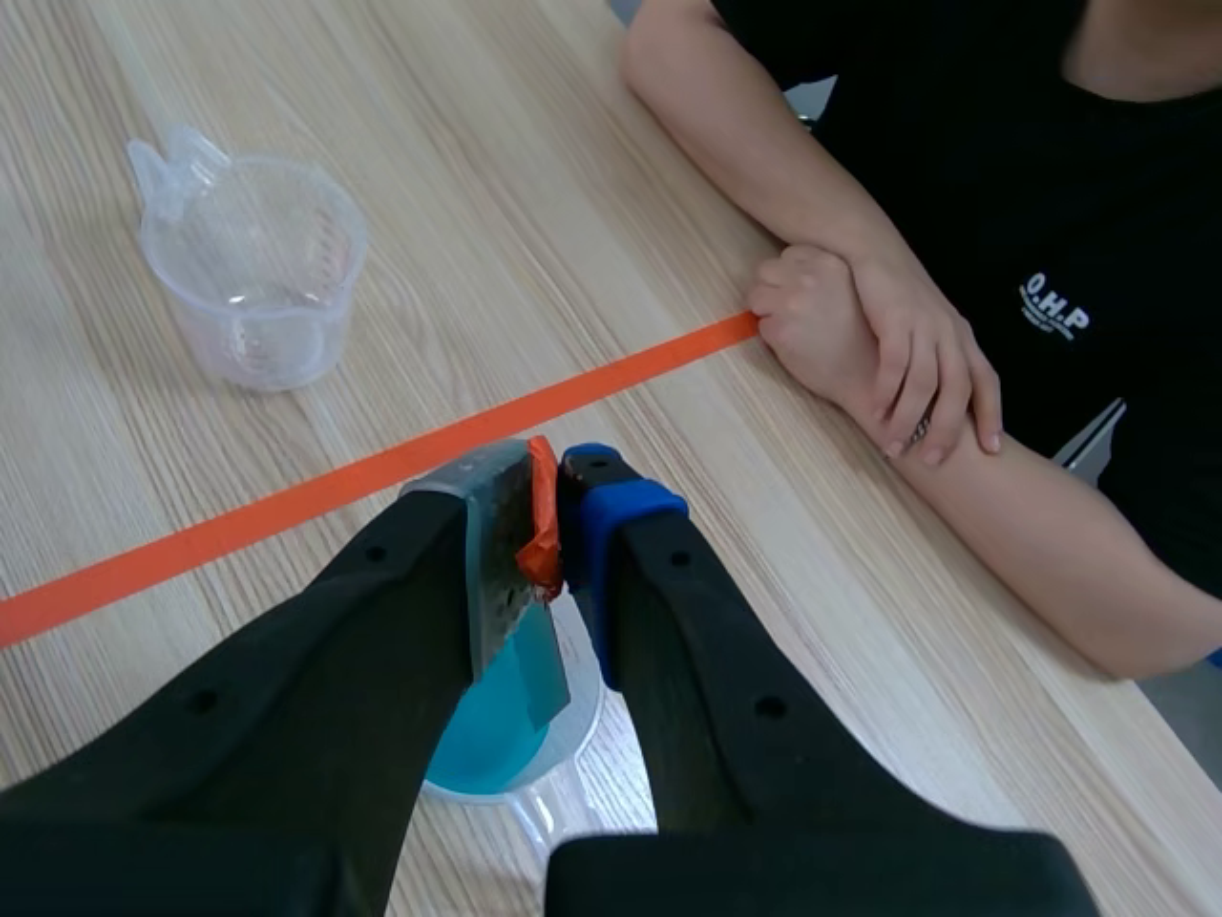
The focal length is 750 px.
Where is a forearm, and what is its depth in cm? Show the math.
Location: (1045, 530)
Edge pixels: (1020, 596), (1105, 500)
Span in pixels = √((1105 − 1020)² + (596 − 500)²) = 128 px
Real span ≈ 8.0 cm
Distance from the camera = focal length × real span / span in pixels = 750 × 8.0 / 128 = 46.9 cm
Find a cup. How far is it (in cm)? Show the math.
Location: (256, 239)
Edge pixels: (204, 368), (257, 157)
Span in pixels = √((257 − 204)² + (368 − 157)²) = 218 px
Real span ≈ 10.9 cm
Distance from the camera = focal length × real span / span in pixels = 750 × 10.9 / 218 = 37.5 cm
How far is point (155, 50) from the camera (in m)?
0.470
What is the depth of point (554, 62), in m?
0.596
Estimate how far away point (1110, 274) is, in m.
0.479
